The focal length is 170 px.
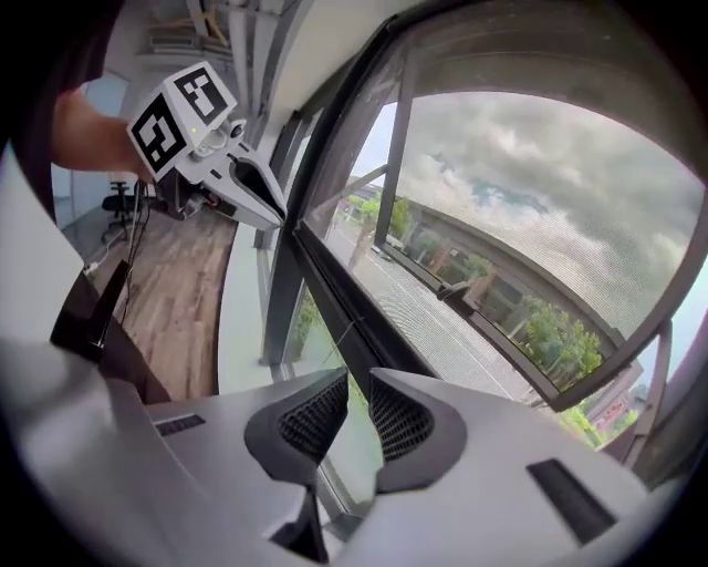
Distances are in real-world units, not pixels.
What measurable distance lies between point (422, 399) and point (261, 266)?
1.953m

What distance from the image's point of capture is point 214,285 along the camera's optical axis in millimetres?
1218

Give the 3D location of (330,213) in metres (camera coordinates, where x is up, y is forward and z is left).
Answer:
(0.241, 0.516, 0.088)

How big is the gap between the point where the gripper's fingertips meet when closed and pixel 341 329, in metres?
0.162

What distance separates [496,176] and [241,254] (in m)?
2.170

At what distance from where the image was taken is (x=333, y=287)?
0.313 metres

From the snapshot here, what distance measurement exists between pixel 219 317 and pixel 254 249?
45.24 inches

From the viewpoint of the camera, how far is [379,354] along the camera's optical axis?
0.212 meters

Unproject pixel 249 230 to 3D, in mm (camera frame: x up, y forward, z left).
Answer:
(847, 2205, 1632)

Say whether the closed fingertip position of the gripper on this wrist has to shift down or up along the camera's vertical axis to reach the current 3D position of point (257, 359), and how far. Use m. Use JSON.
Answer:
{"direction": "down", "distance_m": 0.378}

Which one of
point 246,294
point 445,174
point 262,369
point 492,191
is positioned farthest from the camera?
point 246,294

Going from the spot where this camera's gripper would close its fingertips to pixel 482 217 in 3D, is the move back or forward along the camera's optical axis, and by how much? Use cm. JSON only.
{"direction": "forward", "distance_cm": 20.8}

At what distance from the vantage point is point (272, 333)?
0.730 m

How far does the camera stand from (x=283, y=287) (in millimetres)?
624

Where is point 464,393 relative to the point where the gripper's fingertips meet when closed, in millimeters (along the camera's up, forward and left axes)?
(13, -57, -47)

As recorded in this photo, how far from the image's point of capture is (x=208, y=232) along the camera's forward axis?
1.812 meters

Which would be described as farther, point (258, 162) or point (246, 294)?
point (246, 294)

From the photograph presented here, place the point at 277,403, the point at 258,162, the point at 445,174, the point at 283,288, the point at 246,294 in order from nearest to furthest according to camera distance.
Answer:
the point at 277,403 → the point at 258,162 → the point at 445,174 → the point at 283,288 → the point at 246,294

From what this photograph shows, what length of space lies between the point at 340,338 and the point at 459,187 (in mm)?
448

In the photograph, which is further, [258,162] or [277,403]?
[258,162]

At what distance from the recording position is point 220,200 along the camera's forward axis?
0.424 feet

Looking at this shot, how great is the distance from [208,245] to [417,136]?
232.9 centimetres

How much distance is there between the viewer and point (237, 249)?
1.706 meters

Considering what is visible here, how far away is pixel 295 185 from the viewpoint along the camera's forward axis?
44.6 cm

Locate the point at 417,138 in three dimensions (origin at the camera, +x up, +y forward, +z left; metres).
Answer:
(0.458, 0.399, -0.188)

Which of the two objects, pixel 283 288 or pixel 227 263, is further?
pixel 227 263

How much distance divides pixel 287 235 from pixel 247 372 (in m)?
0.789
